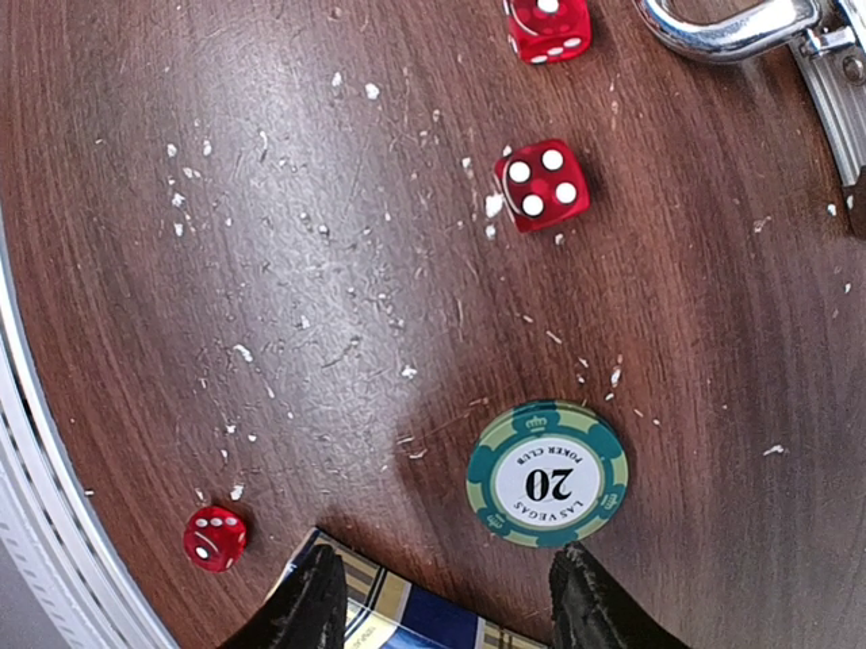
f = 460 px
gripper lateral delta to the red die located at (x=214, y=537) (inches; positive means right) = -2.8
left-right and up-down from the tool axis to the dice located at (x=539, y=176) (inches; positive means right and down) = (0.7, -3.1)
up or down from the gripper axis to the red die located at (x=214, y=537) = down
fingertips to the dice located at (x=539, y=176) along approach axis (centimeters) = 2.5
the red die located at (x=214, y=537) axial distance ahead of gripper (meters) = 0.018
